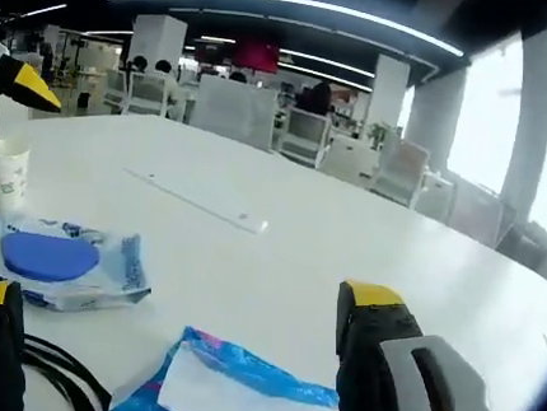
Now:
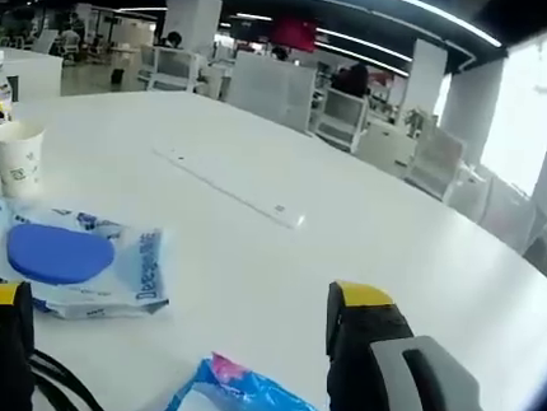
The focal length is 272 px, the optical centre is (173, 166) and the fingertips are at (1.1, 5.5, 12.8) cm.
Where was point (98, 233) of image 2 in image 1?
[83, 239]
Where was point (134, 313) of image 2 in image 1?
[120, 304]
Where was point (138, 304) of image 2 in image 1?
[124, 294]
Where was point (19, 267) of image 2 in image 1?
[15, 268]
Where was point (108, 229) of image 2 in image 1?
[92, 236]
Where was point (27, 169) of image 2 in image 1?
[15, 184]
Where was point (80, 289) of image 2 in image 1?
[73, 284]
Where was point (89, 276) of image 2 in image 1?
[79, 274]
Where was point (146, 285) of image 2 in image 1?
[130, 278]
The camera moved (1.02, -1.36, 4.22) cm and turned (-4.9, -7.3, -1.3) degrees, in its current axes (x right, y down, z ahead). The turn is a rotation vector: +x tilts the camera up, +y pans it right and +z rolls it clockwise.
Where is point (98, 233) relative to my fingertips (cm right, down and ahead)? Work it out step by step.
Same point in image 1: (83, 239)
Lens distortion: too large to triangulate
Depth by eye: about 27.1 cm
Right of the camera: about -7.9 cm
Down from the camera: about 7.0 cm
From the fingertips = (right, down, depth) - fingertips = (-7.9, 7.0, 27.1) - (1.1, 5.5, 12.8) = (-9.0, 1.5, 14.3) cm
Between the fingers? no
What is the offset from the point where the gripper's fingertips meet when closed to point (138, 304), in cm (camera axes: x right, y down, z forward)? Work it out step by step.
Same point in image 1: (124, 294)
Lens distortion: large, but it mostly cancels out here
Without the rotation = (124, 294) rotated by (4.9, 7.3, 1.3) degrees = (158, 264)
Disparity in y = 264 - 304 = -40 px
Pixels from centre = 264 - 166 = 98 px
Depth = (focal length * move down - pixels from centre * move ahead) / disparity = (272 * (-1.36) - 98 * 4.22) / (-40) = (-369.92 - 413.56) / (-40) = -783.48 / (-40) = 19.6 cm
Right of the camera: about -2.9 cm
Down from the camera: about 11.1 cm
From the fingertips = (right, down, depth) - fingertips = (-2.9, 11.1, 19.6) - (1.1, 5.5, 12.8) = (-4.0, 5.6, 6.8) cm
Between the fingers? no
